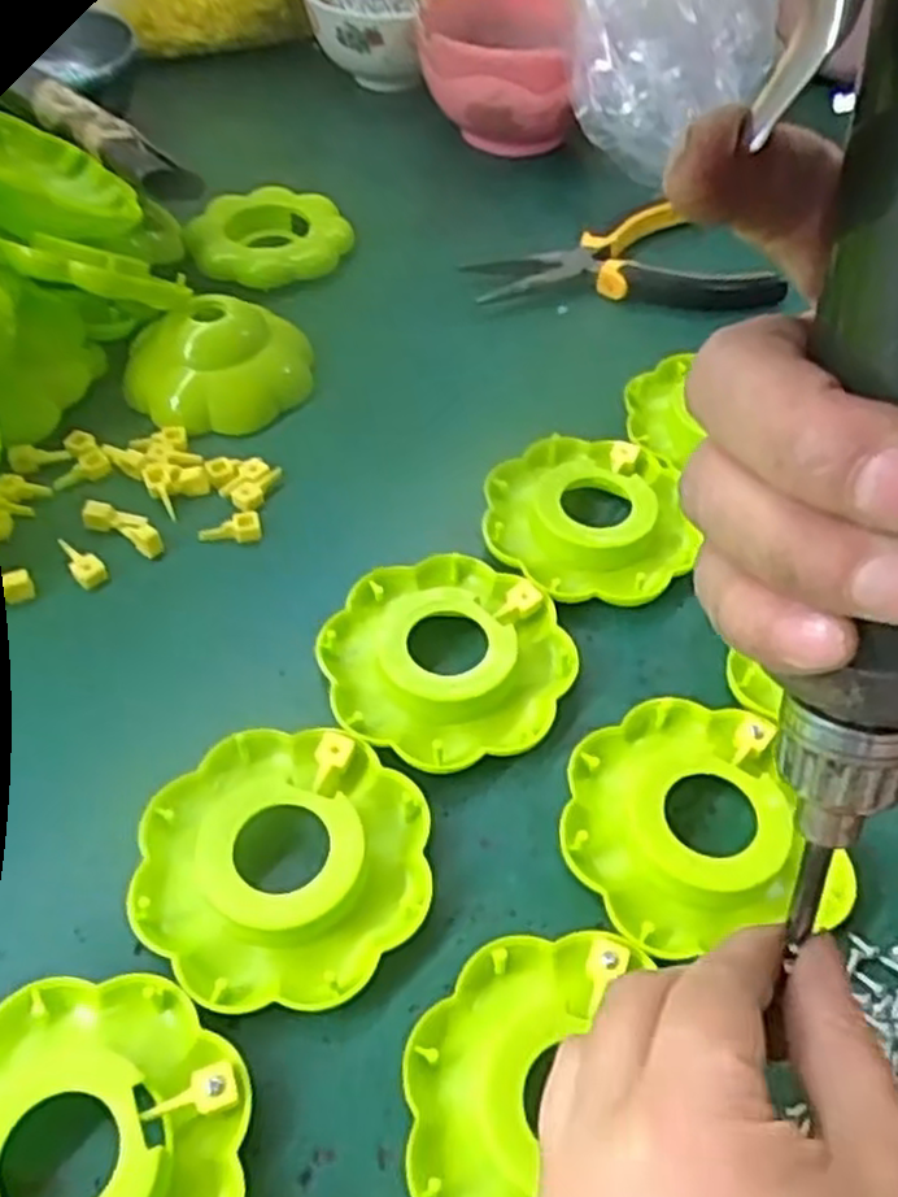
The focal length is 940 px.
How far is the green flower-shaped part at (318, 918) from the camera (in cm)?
27.5
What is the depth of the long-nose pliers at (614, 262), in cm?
46.0
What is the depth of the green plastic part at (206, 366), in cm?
39.7
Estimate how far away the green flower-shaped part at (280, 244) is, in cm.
47.0
